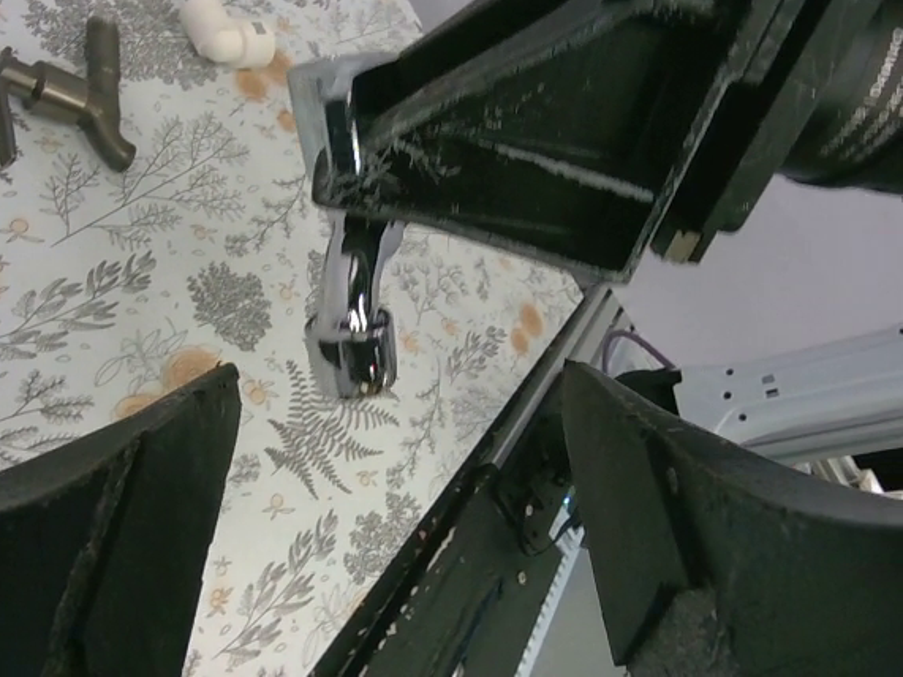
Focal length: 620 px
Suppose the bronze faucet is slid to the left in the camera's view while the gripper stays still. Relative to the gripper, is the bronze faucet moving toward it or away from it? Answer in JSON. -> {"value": "away from it"}
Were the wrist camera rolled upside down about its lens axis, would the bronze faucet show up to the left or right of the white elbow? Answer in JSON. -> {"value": "right"}
